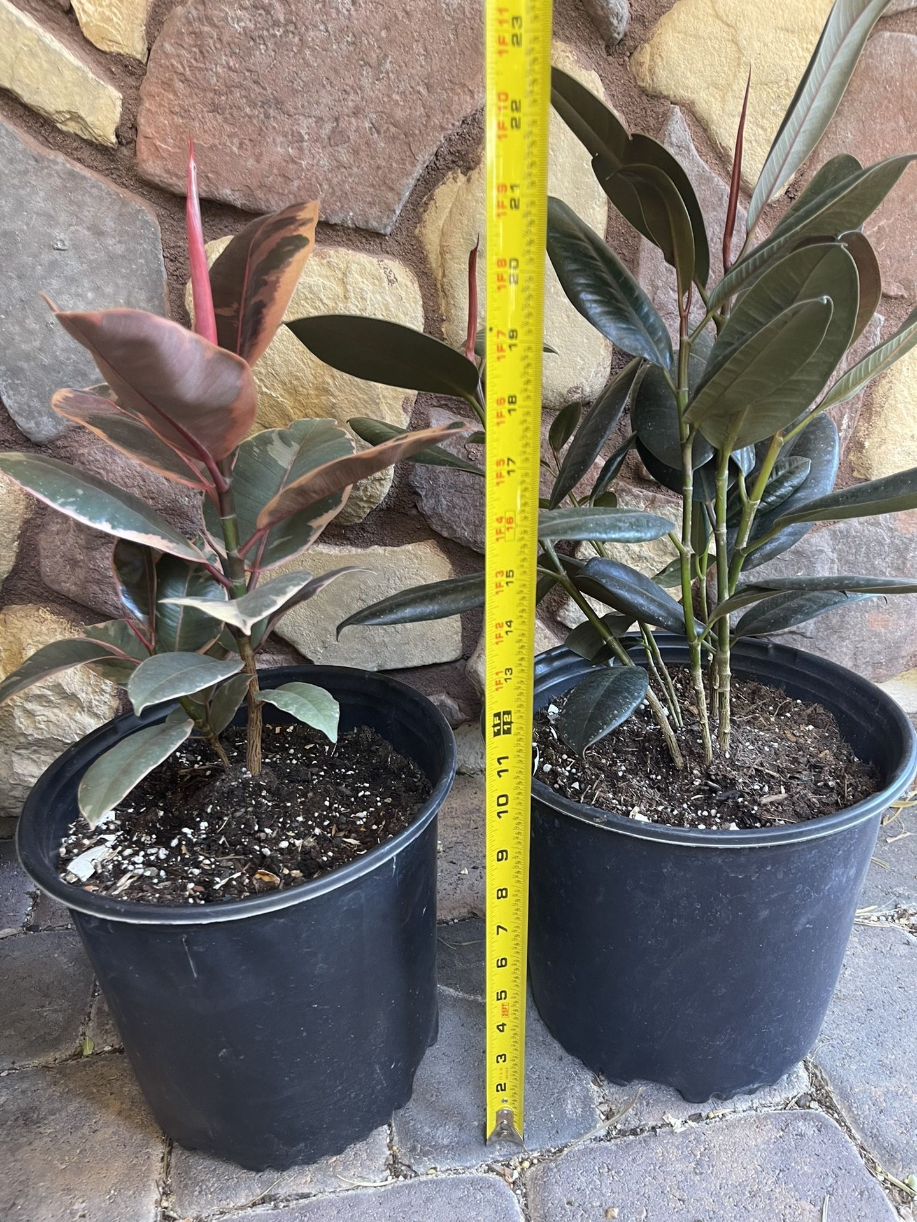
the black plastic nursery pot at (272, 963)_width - 28.1 cm.
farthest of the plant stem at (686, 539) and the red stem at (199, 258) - The plant stem.
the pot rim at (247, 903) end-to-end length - 23.9 cm.
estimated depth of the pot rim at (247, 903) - 51.5 cm.
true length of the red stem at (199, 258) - 8.7 cm.
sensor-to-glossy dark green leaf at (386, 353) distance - 55.0 cm.
